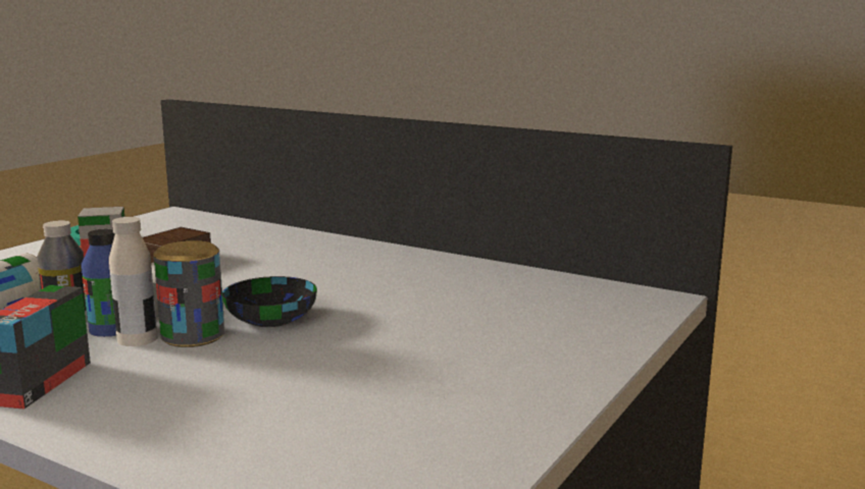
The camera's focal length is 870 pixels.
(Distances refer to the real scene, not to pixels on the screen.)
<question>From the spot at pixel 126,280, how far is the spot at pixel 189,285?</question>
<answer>Around 72mm.</answer>
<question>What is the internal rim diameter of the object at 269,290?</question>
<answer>Around 112mm.</answer>
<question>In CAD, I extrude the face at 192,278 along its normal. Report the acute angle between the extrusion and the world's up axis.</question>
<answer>Around 90°.</answer>
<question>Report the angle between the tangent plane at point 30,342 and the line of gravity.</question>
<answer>Around 0°.</answer>
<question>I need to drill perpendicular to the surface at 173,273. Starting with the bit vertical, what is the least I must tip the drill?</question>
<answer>Around 90°.</answer>
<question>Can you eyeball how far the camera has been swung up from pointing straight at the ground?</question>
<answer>Around 74°.</answer>
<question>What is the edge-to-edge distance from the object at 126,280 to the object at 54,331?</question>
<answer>Around 54mm.</answer>
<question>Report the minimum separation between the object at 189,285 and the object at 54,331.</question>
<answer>Around 84mm.</answer>
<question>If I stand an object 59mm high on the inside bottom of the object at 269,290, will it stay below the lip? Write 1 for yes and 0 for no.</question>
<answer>0</answer>
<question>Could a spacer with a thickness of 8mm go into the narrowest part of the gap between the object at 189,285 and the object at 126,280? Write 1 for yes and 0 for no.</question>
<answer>0</answer>
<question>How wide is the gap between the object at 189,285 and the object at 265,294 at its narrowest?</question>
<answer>Around 7mm.</answer>
